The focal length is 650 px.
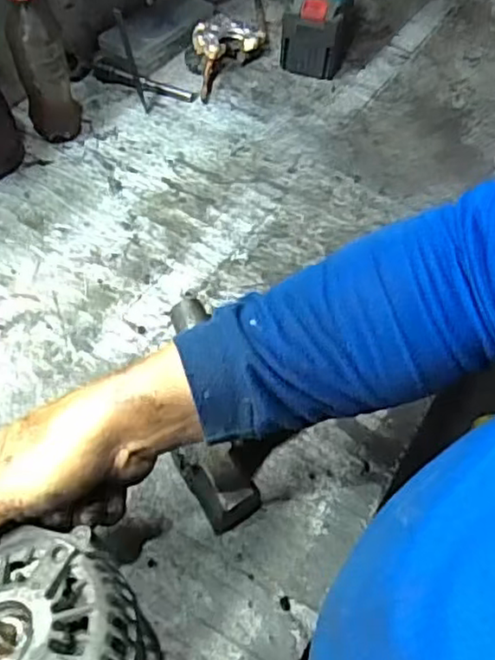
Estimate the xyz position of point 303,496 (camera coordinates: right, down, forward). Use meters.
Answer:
(0.044, 0.129, 0.529)

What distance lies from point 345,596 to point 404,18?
84.3cm

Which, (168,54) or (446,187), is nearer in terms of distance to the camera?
(446,187)

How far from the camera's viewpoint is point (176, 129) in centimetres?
75.1

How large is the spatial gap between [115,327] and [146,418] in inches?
9.51

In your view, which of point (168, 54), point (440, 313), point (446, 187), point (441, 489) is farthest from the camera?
point (168, 54)

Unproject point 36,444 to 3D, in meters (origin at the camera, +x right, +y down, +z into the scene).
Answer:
(-0.115, 0.061, 0.369)

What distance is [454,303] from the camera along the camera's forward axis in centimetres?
37.3

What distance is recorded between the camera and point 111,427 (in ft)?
1.224

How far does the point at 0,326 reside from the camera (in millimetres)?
600

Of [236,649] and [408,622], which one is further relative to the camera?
[236,649]

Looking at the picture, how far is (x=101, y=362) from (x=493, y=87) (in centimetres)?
63.2

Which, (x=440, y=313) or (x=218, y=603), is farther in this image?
(x=218, y=603)

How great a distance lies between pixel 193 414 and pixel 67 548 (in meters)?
0.095

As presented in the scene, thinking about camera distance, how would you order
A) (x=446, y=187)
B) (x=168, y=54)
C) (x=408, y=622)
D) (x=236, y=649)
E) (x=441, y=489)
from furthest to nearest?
(x=168, y=54), (x=446, y=187), (x=236, y=649), (x=441, y=489), (x=408, y=622)

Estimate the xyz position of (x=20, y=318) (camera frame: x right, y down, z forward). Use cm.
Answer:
(-20.8, -1.2, 60.5)

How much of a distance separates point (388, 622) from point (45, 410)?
217 millimetres

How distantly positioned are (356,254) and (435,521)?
0.534 ft

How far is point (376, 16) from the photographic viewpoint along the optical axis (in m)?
0.902

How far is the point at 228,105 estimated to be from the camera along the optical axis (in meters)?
0.780

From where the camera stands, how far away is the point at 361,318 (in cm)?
37.6

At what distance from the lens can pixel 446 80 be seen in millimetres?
831

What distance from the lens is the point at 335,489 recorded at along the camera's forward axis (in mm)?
533
